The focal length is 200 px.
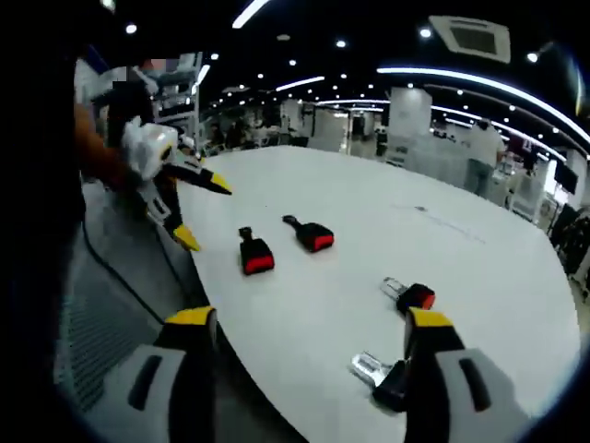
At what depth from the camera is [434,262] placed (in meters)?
0.329

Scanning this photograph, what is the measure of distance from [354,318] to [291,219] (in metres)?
0.246

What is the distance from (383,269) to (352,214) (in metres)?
0.198

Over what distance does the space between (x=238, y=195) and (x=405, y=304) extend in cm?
49.1

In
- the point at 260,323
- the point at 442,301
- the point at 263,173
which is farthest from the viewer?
the point at 263,173

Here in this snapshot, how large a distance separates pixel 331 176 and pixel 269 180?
0.249 meters

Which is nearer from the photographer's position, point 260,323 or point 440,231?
point 260,323

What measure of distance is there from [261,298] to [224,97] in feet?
20.073

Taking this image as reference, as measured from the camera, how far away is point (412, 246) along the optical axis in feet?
1.221

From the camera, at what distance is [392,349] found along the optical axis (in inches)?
7.26

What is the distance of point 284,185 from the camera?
2.038 feet

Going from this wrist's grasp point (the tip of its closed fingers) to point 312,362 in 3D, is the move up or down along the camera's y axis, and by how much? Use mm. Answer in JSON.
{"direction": "down", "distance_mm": 83}

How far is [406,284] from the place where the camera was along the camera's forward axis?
27.9 cm

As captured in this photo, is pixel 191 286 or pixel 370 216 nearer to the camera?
pixel 191 286

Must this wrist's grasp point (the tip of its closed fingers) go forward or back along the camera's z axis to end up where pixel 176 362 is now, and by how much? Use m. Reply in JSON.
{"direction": "back", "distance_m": 0.071}

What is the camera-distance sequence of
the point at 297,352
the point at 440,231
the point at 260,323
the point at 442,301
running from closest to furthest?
the point at 297,352, the point at 260,323, the point at 442,301, the point at 440,231

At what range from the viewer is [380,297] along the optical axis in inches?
10.09

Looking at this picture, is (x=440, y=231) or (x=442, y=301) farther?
(x=440, y=231)

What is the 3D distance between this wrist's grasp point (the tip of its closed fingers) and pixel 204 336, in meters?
0.071

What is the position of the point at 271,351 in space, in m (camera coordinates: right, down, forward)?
(-0.033, 0.136, 0.183)

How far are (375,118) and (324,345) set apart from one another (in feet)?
18.900

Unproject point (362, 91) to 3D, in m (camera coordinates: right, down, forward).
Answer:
(1.747, -3.840, 4.389)

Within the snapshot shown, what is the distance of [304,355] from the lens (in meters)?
0.181

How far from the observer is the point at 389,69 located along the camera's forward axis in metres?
3.076

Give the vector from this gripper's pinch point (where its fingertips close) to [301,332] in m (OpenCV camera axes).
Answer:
(-0.003, 0.062, 0.082)

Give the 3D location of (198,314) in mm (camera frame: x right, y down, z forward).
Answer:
(-59, 50, 93)

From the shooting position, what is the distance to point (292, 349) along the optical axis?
187mm
